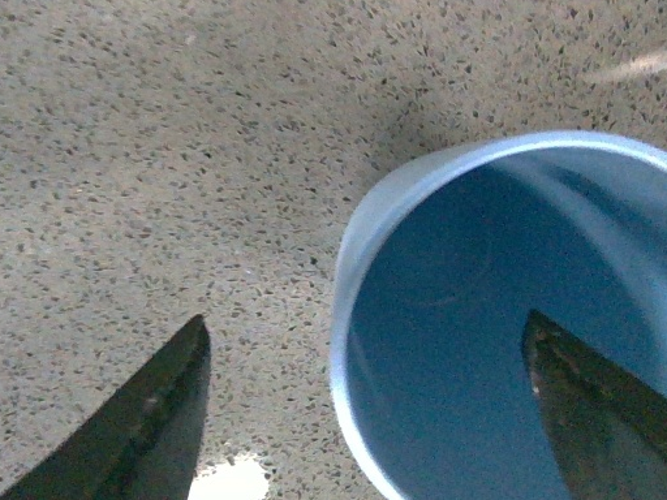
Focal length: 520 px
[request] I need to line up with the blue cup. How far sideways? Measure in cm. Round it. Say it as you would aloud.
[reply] Six centimetres to the right
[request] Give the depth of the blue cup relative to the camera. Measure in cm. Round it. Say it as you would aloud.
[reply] Thirteen centimetres
